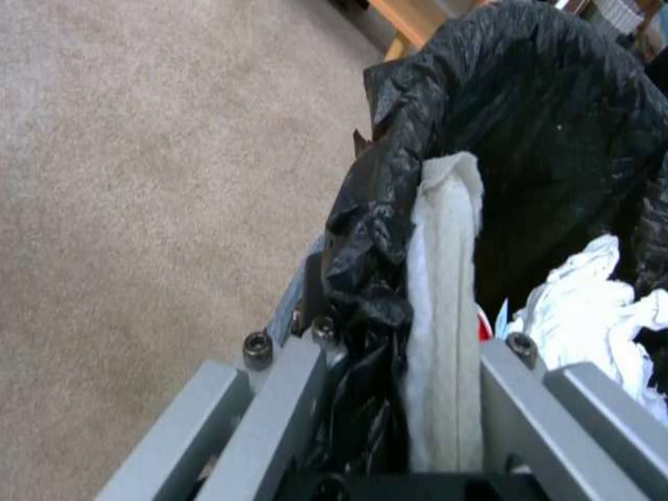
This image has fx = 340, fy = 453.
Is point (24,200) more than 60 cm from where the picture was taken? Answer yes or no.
No.
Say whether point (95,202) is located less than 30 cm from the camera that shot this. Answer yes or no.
No.
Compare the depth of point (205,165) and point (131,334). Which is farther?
I think point (205,165).
